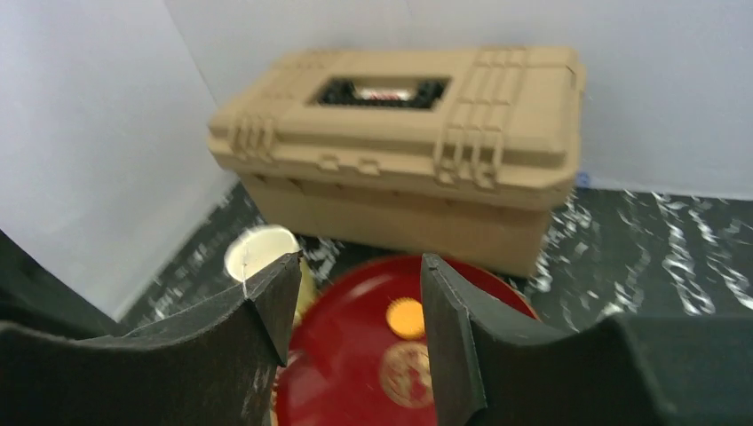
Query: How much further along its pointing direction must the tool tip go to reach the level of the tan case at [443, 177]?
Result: around 19.0 cm
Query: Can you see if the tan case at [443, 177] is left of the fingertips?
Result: no
